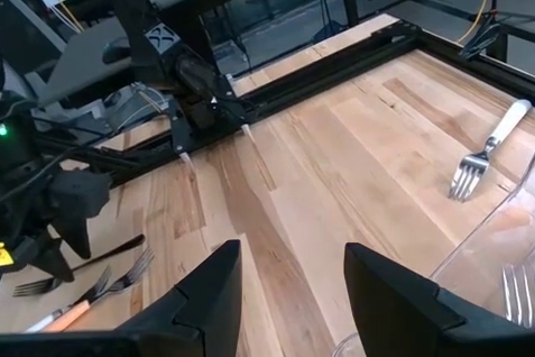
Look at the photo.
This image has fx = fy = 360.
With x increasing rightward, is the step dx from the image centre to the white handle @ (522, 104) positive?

yes

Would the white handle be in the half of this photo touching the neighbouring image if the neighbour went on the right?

yes

